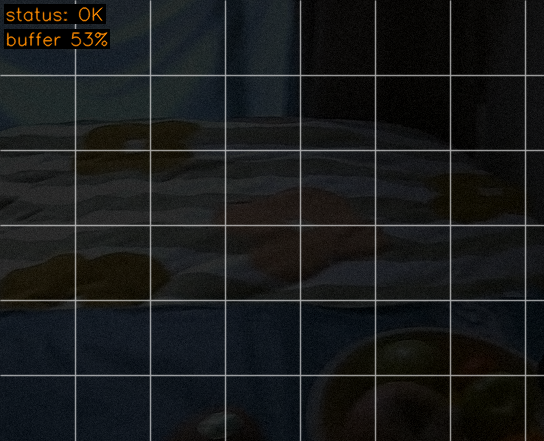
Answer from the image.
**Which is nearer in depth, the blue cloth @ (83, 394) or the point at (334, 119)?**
the blue cloth @ (83, 394)

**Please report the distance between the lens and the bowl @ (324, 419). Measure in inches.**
14in

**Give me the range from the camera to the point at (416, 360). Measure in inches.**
15in

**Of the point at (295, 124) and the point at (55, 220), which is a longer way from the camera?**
the point at (295, 124)

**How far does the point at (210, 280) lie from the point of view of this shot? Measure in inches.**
34in

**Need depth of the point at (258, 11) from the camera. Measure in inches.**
65in

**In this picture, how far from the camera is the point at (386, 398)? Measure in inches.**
13in

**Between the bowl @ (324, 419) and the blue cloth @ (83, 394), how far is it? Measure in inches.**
7in

